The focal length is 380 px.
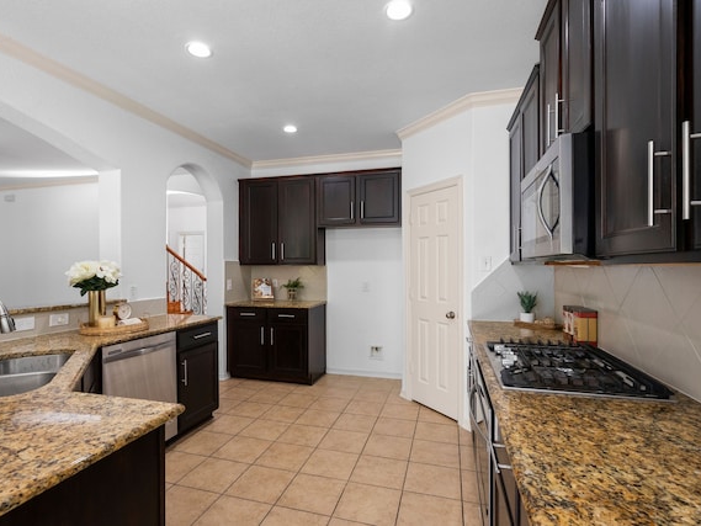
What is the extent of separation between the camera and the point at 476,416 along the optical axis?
1.95 meters

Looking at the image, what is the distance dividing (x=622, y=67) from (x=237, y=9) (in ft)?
5.80

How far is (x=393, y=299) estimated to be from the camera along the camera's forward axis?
14.7 feet

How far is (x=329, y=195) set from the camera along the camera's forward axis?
14.3 ft

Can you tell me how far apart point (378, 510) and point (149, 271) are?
8.36 feet

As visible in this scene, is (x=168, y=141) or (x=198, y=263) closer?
(x=168, y=141)

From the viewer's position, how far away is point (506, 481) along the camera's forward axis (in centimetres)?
117

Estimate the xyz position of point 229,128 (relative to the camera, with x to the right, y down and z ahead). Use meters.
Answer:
(-1.17, -1.29, 3.62)

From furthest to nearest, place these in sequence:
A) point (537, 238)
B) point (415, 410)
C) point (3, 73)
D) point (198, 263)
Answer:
1. point (198, 263)
2. point (415, 410)
3. point (3, 73)
4. point (537, 238)

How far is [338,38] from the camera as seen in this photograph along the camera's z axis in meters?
2.22

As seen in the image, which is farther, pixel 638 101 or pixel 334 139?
pixel 334 139

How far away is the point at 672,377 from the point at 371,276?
10.7ft

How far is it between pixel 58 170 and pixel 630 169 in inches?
247

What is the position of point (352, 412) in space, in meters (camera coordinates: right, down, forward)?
(0.02, 1.36, 3.47)

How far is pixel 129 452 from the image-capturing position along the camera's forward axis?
42.4 inches

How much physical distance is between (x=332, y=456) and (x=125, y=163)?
2.72 metres

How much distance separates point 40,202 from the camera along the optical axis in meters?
5.68

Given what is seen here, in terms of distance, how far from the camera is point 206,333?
3.15 meters

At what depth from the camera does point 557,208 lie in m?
1.35

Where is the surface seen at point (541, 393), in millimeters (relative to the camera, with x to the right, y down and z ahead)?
(678, 466, 1378)

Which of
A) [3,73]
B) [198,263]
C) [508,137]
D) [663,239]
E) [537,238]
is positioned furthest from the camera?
[198,263]

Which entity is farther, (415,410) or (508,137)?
(415,410)

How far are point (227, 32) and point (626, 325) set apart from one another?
8.33 ft
